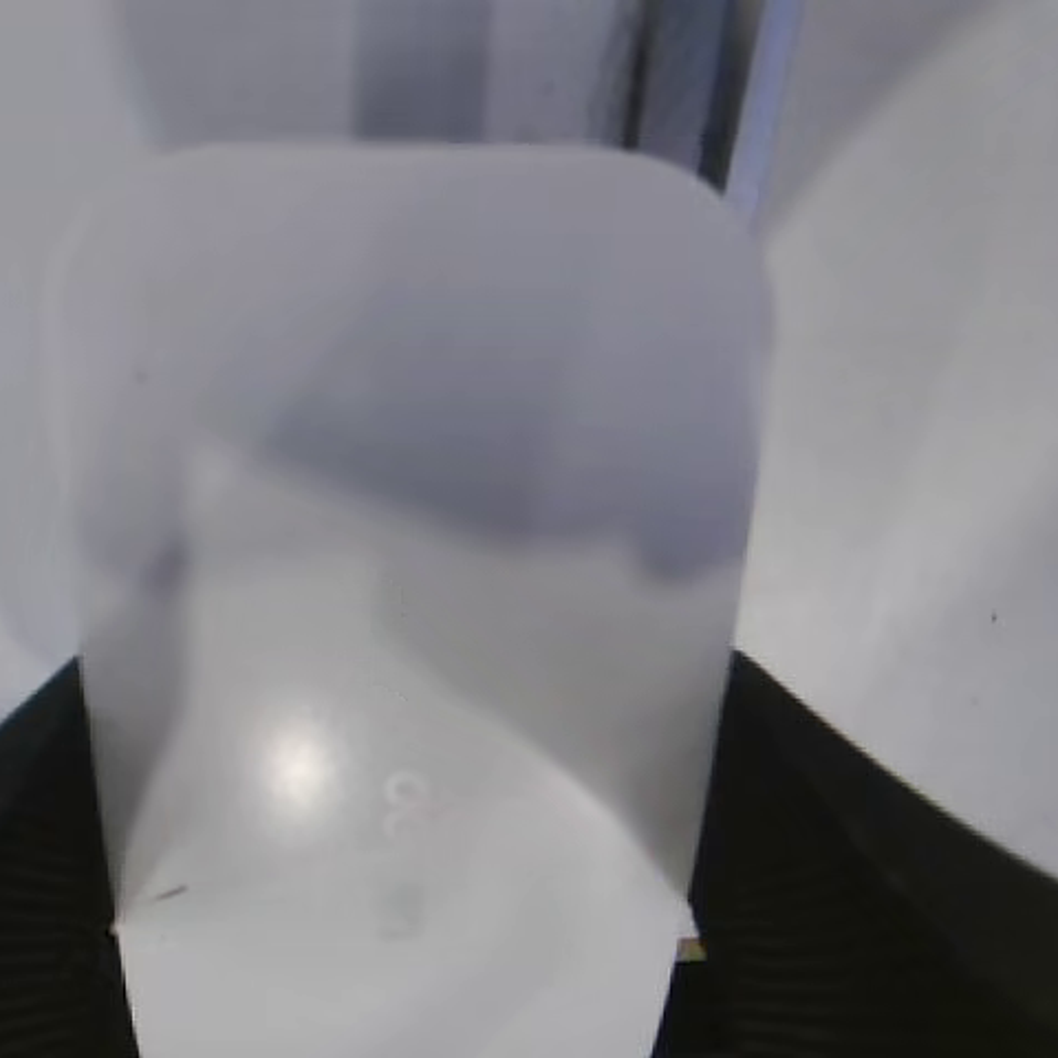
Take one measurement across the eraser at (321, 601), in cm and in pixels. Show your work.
Real size ≈ 6.1 cm
Endpoints: (89, 601), (737, 601)
Size in the image = 737 - 89 = 648 px
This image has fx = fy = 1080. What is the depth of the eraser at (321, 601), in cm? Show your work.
Distance from the camera = focal length × real size / size in the image = 1080 × 6.1 / 648 = 10.2 cm
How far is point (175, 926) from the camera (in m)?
0.12
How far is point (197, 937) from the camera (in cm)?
11.5
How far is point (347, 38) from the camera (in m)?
0.14
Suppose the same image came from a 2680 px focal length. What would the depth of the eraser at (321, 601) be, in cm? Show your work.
Distance from the camera = focal length × real size / size in the image = 2680 × 6.1 / 648 = 25.2 cm
